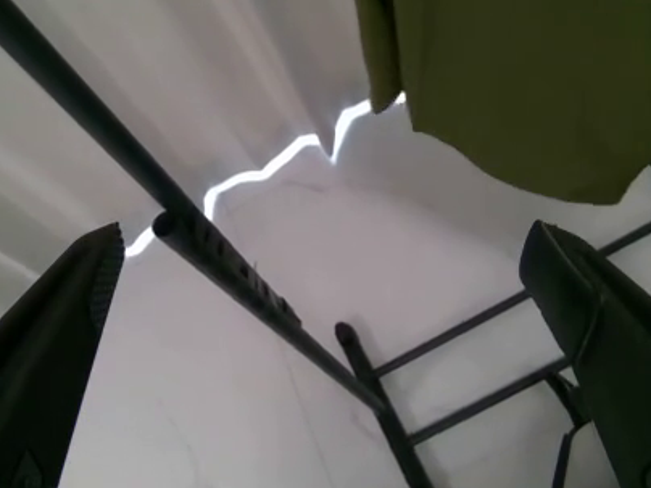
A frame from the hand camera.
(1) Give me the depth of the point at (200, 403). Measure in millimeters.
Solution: 1144
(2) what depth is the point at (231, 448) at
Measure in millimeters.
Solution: 1073
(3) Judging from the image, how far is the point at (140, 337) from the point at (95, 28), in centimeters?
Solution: 72
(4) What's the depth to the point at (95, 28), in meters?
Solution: 0.94
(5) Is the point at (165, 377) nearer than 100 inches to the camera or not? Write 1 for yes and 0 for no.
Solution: 1
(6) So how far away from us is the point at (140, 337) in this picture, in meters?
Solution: 1.27
